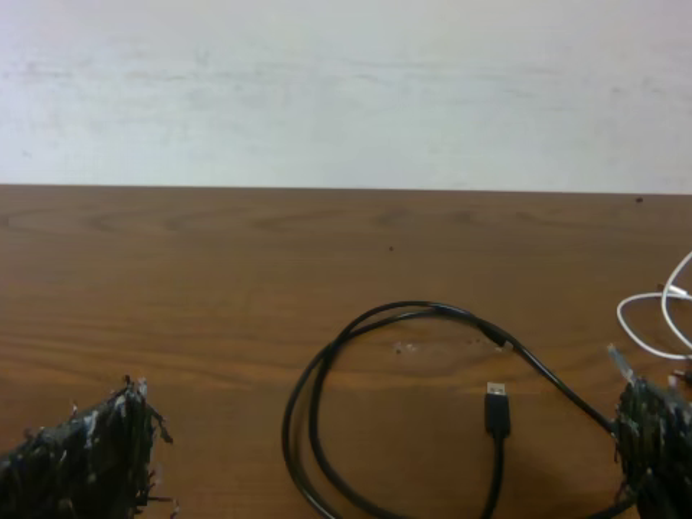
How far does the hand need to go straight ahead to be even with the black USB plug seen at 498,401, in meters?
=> Approximately 0.169 meters
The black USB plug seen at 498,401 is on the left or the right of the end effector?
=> Right
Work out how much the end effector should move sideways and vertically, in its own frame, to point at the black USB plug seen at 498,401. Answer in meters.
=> 0.081 meters right, then 0.143 meters down
